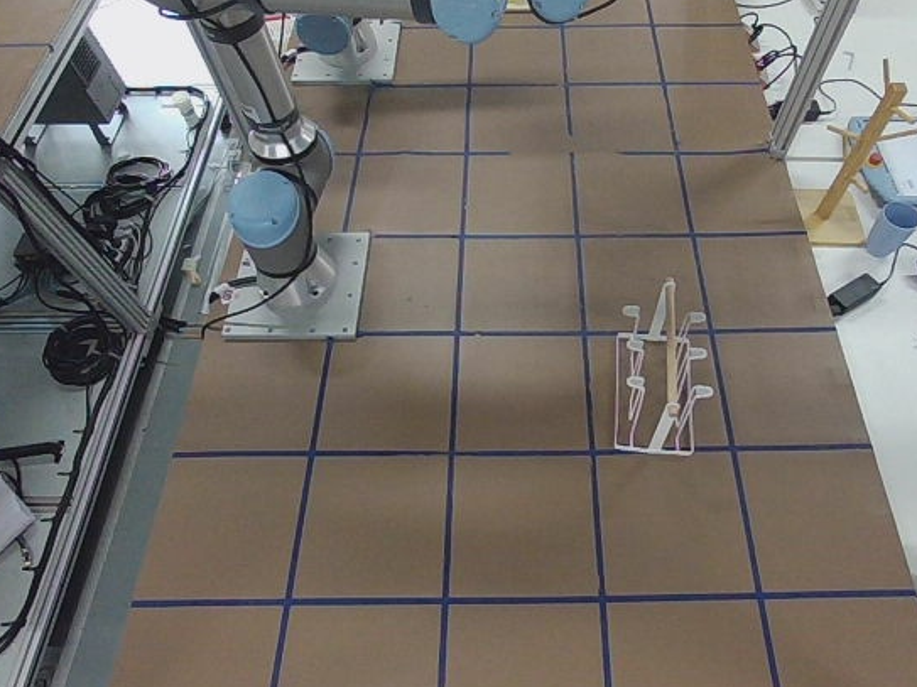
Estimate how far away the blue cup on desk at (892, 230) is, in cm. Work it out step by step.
Edges: (877, 255), (908, 205)
Real size: about 12.0 cm
Apparent size = sqrt((908 - 877)^2 + (255 - 205)^2) = 59 px
Focal length: about 620 px
Distance from the camera = focal length * real size / apparent size = 620 * 12.0 / 59 = 126.1 cm
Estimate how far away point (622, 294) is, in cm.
122.4
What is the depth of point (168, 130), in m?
2.424
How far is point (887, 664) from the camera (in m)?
0.894
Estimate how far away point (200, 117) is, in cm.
243.8
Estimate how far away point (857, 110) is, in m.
1.572
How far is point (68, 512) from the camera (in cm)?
168.5
